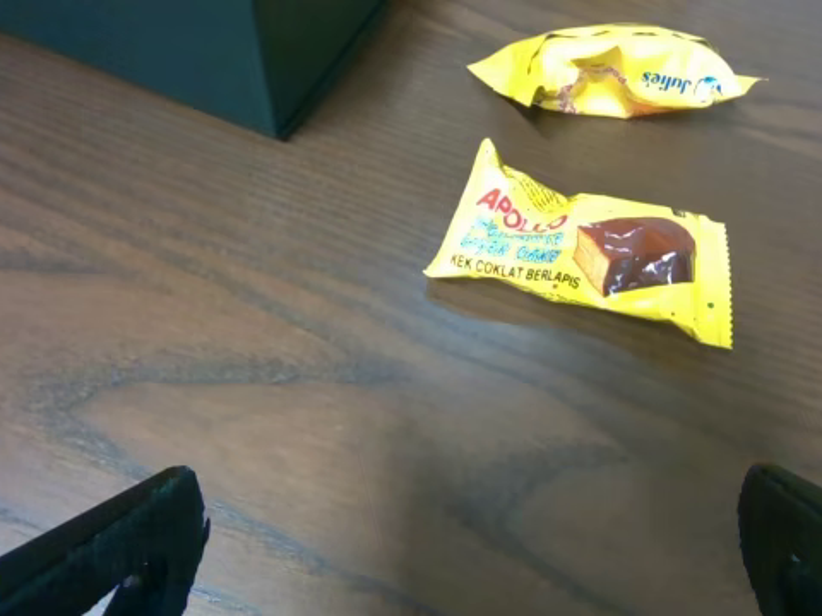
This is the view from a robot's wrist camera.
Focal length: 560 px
estimated depth of the yellow packet seen at (617, 255): 19.5 cm
horizontal and vertical gripper correction for the yellow packet seen at (617, 255): 5.4 cm to the right and 0.6 cm up
